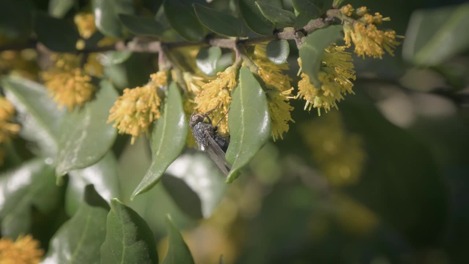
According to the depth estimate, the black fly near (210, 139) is 8.8 cm from the camera.
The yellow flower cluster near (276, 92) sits 8.2 cm from the camera.
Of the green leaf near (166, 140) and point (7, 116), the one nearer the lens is the green leaf near (166, 140).
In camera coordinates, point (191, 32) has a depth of 9.4 cm.
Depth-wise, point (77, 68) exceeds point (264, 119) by 3.2 cm.
